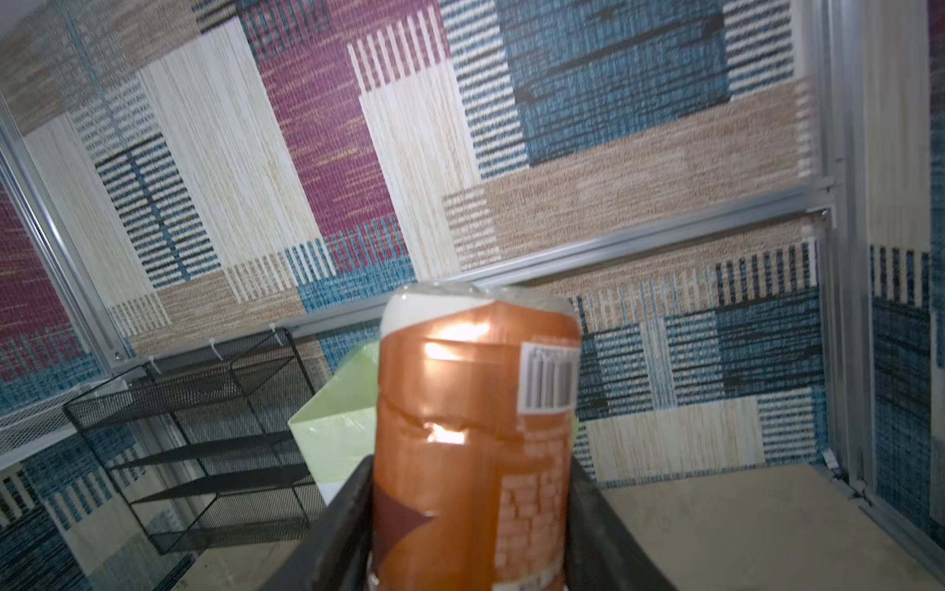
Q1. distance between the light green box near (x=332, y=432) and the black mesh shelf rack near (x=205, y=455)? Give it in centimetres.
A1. 38.3 cm

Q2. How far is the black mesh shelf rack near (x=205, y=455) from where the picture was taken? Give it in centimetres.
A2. 55.3 cm

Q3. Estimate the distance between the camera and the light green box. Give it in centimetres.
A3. 34.3 cm

